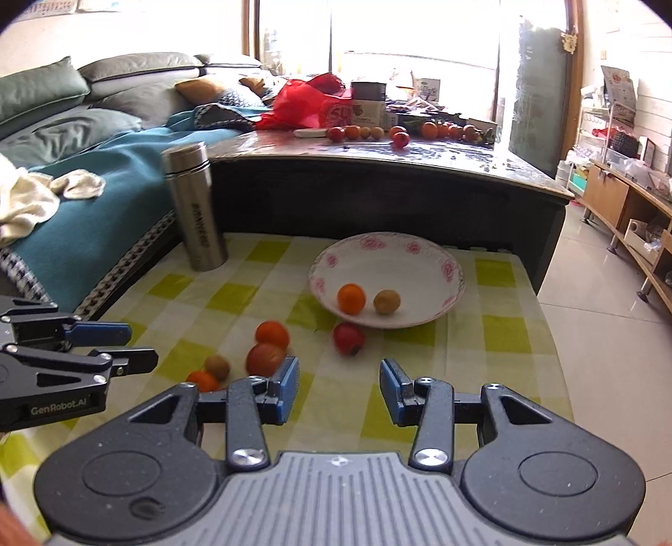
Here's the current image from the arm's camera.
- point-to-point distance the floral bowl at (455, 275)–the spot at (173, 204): 38.6 centimetres
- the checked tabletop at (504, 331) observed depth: 31.6 centimetres
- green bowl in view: false
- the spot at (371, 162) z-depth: 39.3 centimetres
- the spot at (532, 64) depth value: 175.0 centimetres
